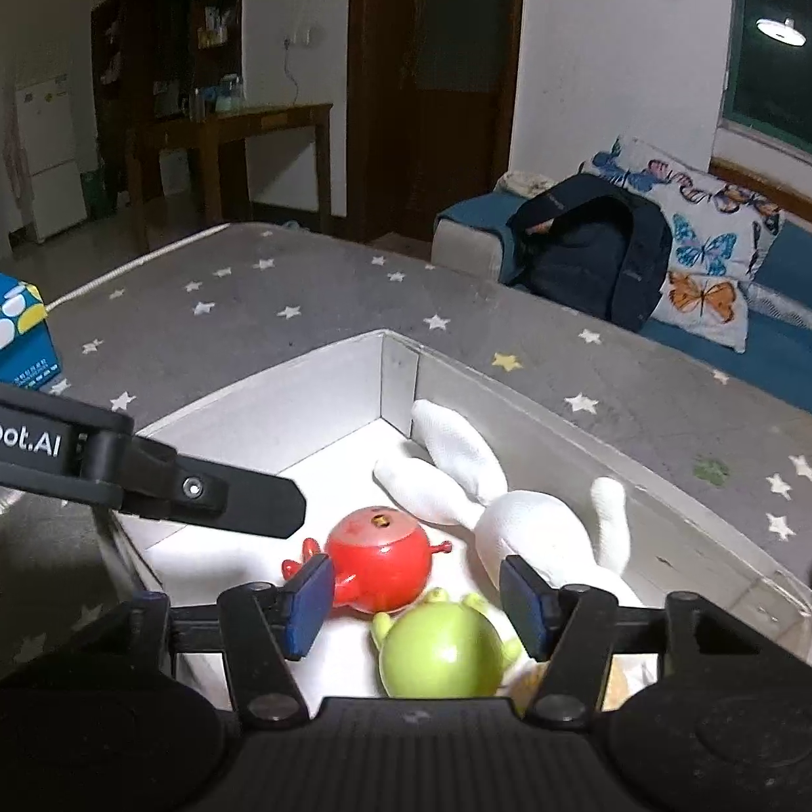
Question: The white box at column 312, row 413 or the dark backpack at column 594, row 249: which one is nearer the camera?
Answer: white box

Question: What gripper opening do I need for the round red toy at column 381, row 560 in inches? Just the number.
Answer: 1.9

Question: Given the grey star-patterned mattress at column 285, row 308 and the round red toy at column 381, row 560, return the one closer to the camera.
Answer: round red toy

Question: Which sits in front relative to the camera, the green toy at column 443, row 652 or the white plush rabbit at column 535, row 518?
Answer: green toy

